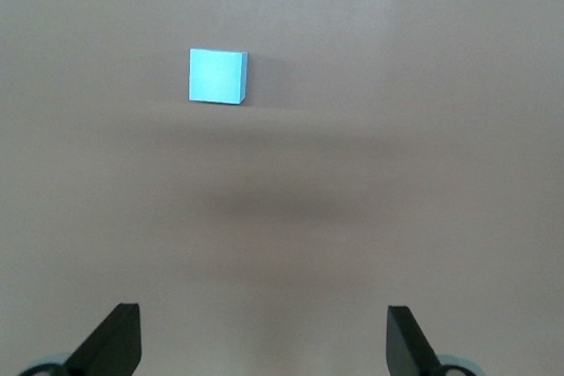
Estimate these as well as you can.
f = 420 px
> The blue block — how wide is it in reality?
6 cm
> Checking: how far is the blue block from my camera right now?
49 cm
